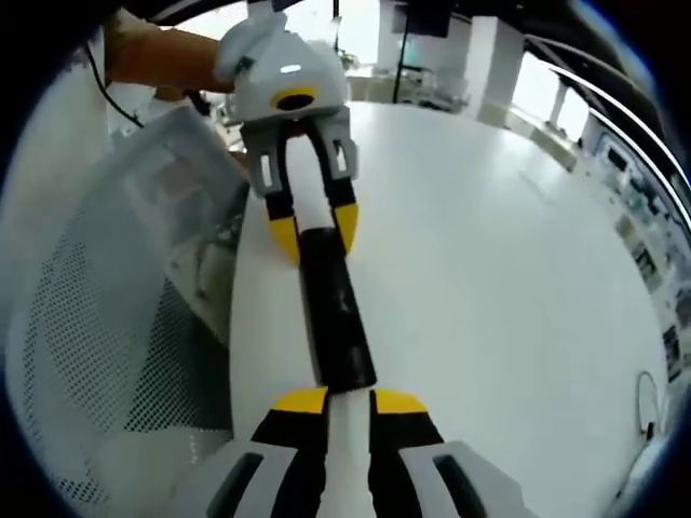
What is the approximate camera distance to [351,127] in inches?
16.81

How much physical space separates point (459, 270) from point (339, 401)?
17.2cm

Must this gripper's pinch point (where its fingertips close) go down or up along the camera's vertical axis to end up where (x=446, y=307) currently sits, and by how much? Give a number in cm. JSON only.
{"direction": "up", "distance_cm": 2.5}

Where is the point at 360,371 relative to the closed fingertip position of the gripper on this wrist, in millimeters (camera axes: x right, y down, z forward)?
(-2, 13, 23)

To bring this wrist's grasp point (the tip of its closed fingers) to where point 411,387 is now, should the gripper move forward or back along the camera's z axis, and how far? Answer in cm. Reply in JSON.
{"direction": "forward", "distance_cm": 2.6}

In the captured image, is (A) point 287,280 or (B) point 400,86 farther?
(B) point 400,86

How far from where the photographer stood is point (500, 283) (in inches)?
8.36

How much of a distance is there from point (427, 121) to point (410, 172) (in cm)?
36.4

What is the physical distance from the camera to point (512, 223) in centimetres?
27.4

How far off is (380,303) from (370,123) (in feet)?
1.520

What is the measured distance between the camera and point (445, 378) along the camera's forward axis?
158mm

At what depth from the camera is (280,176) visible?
0.577 feet

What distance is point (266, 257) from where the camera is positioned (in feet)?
0.705

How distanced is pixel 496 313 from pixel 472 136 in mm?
576

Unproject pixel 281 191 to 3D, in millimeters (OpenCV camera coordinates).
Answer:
(-55, -71, 180)

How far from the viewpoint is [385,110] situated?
1.782 feet

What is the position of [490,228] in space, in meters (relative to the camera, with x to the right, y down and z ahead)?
(0.197, -0.063, 0.263)

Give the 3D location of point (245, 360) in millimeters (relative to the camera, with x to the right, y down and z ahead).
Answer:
(-79, 68, 158)

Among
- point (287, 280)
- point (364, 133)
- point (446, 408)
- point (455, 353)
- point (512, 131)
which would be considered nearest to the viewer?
point (446, 408)

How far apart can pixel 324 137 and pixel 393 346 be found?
18.1 cm

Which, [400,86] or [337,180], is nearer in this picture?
[337,180]

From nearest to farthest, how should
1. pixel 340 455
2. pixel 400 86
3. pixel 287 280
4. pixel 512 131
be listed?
pixel 340 455 < pixel 287 280 < pixel 400 86 < pixel 512 131

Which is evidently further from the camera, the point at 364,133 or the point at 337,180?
the point at 364,133

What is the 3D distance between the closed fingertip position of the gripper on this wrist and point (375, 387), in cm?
4.0

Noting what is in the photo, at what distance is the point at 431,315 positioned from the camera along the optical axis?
18.9cm

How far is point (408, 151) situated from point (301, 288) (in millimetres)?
334

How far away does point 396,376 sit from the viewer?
0.159 meters
